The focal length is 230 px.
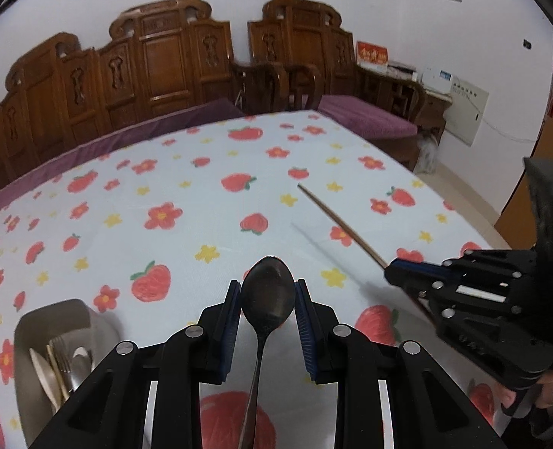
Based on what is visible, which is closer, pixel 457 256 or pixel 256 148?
pixel 457 256

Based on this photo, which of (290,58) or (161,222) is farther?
(290,58)

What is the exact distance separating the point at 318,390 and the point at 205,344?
13.9cm

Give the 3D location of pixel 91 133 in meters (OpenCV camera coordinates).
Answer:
(-0.909, -0.460, 0.817)

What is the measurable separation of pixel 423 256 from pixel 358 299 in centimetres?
12.2

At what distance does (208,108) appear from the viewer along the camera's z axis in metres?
0.962

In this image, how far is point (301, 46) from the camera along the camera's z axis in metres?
1.057

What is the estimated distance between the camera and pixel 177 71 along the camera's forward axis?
890 mm

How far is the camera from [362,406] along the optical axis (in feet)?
0.145

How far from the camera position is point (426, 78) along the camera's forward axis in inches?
46.88

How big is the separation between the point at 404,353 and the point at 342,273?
186mm

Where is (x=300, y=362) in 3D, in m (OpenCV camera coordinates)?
(0.021, 0.119, 0.175)

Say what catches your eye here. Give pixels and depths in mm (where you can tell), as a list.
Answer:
- dark metal spoon [265,335]
- strawberry-print desk [178,183]: 352 mm

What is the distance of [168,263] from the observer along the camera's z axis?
0.244m

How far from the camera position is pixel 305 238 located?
278mm

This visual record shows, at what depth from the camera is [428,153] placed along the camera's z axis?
137.1 cm

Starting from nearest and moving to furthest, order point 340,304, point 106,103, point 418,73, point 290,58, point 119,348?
point 119,348 → point 340,304 → point 106,103 → point 290,58 → point 418,73

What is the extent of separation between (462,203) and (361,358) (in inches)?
67.20
